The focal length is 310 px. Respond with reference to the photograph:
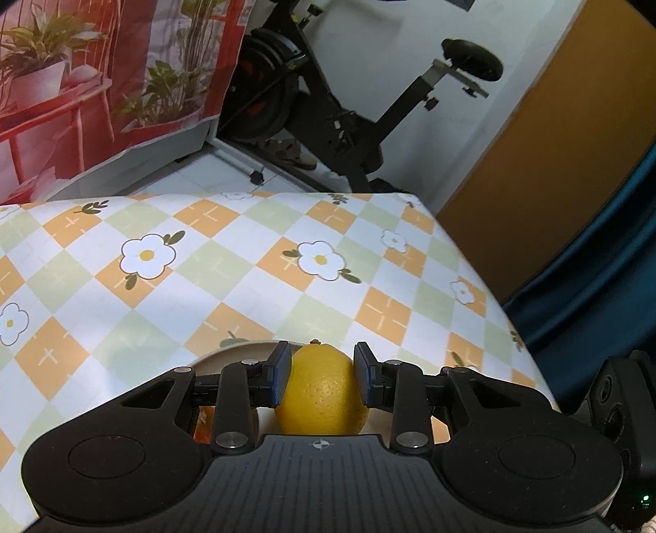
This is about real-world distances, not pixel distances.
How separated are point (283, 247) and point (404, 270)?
152mm

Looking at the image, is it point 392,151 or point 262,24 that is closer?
point 262,24

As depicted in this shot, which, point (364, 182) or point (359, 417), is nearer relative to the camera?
point (359, 417)

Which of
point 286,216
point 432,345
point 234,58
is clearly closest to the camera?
point 432,345

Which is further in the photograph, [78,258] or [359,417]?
[78,258]

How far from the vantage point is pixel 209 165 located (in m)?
1.116

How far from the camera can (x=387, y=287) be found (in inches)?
13.27

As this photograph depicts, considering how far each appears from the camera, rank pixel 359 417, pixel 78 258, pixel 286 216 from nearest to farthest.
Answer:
pixel 359 417
pixel 78 258
pixel 286 216

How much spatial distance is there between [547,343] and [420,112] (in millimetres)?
967

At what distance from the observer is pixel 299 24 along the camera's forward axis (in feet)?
2.634

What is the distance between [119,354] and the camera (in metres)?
0.193

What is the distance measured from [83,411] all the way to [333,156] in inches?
43.10

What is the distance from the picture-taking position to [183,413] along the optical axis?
0.072m

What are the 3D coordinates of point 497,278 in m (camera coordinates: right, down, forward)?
(0.481, 0.002, 0.743)

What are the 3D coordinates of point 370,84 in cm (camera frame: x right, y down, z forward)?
(20.1, -78.7, 106.5)

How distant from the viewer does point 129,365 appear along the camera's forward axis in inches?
7.56

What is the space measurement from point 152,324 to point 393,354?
0.218m

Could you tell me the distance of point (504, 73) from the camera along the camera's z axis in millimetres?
811

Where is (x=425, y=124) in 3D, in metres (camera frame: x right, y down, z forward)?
(0.424, -0.623, 1.085)

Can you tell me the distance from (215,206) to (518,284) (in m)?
0.774

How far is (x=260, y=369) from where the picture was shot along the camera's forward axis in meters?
0.113

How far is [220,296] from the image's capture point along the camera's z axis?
0.850ft

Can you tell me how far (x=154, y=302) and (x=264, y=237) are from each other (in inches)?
5.40
